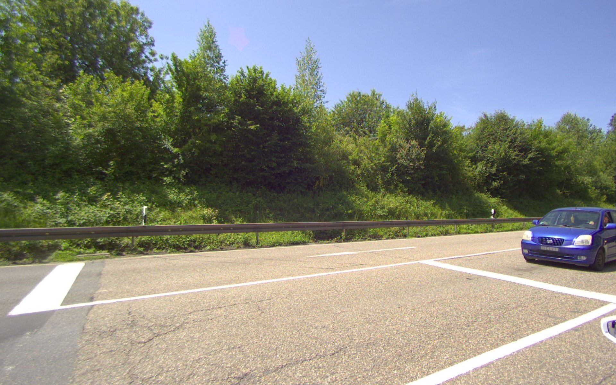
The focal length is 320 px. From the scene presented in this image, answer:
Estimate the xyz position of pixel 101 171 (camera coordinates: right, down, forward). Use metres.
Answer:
(-8.77, -0.95, 13.23)

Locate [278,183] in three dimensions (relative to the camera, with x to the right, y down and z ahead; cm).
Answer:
(-171, -59, 1678)

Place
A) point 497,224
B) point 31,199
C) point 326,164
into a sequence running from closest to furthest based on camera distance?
1. point 31,199
2. point 326,164
3. point 497,224

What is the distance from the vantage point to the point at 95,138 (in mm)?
12385

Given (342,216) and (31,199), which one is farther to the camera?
(342,216)

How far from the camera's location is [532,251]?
805 centimetres

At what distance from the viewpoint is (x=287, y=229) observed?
1306cm

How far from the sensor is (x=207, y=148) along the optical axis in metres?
14.0

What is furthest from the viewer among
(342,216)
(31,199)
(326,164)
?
(326,164)

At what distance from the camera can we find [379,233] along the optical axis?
15834 millimetres

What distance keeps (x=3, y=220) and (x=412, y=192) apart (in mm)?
20324

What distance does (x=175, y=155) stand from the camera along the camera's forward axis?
1397 cm

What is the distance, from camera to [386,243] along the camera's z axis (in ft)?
37.8

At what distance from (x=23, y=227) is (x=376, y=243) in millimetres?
10558

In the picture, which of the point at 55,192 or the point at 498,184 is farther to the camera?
the point at 498,184

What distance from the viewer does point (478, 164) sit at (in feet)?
84.3

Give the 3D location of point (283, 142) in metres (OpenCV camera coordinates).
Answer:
(-1.33, -2.44, 15.47)

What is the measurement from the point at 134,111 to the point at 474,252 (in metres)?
13.8

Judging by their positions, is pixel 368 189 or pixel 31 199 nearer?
pixel 31 199

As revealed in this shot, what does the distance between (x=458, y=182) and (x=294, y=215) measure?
16527 mm

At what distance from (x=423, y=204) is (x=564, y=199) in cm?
2443

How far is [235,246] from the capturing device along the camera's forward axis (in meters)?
10.8

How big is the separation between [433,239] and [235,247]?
808cm
